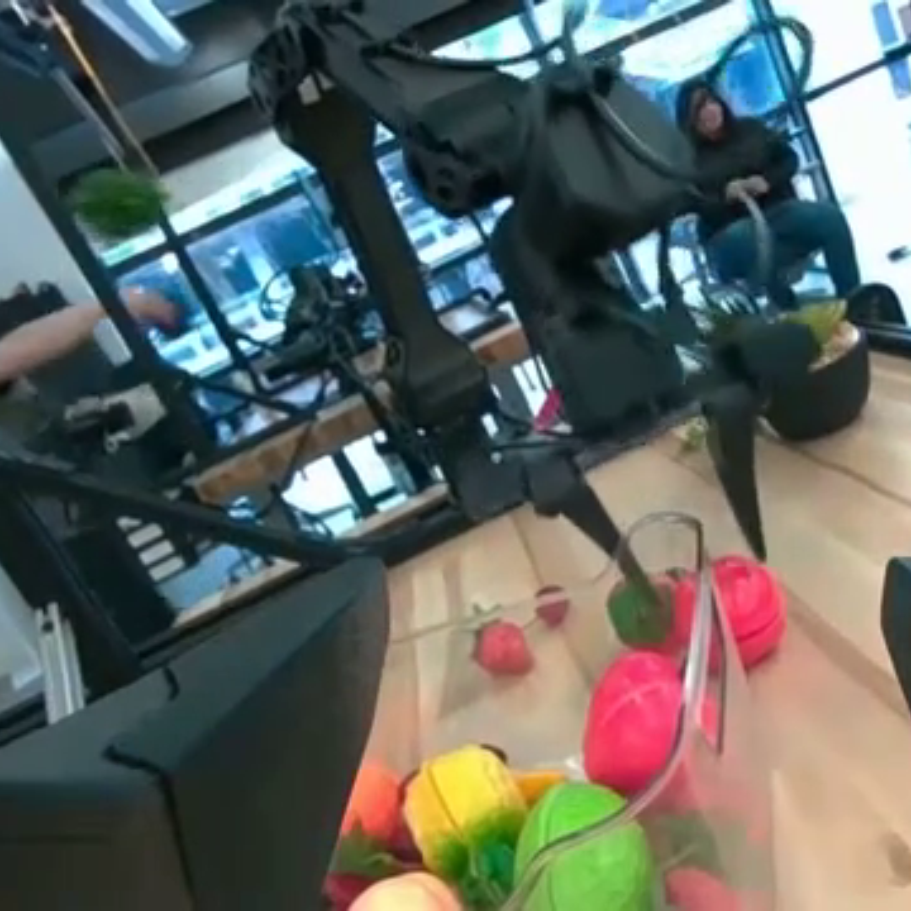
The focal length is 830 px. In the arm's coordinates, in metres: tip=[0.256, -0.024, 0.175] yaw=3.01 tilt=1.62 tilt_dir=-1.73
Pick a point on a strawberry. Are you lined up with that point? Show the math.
Strawberry: at (502, 656)
Where the gripper would land if lowered straight down: below the picture
Offset right in the picture ≈ -0.135 m
Offset up in the picture ≈ 0.335 m
Picture right, in the arm's axes = (cos(yaw), sin(yaw)) = (cos(3.01), sin(3.01)) = (-0.991, 0.131)
Picture up, in the arm's axes = (-sin(yaw), cos(yaw)) = (-0.131, -0.991)
Move = offset right × picture right + offset up × picture up = -0.135 × (-0.991, 0.131) + 0.335 × (-0.131, -0.991) = (0.090, -0.350) m
Goal = tip + move = (0.256, -0.024) + (0.090, -0.350) = (0.346, -0.374) m
Distance to move = √(0.090² + (-0.350)²) = 0.361 m
Lined up (within 0.02 m)? 0.361 ≥ 0.02, so no
